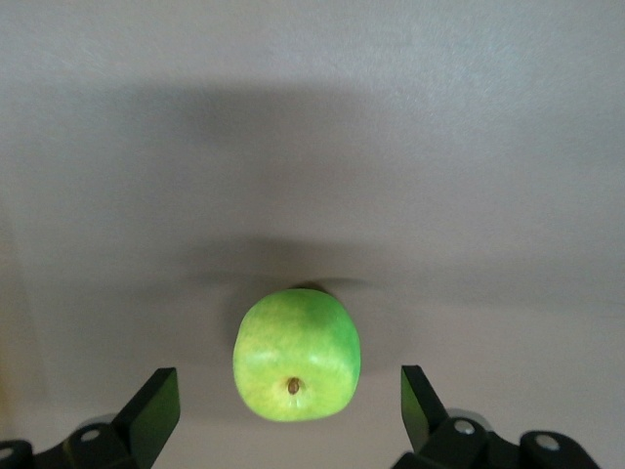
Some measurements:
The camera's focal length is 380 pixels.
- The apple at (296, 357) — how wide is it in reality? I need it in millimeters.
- 74 mm.
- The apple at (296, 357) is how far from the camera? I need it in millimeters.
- 206 mm.
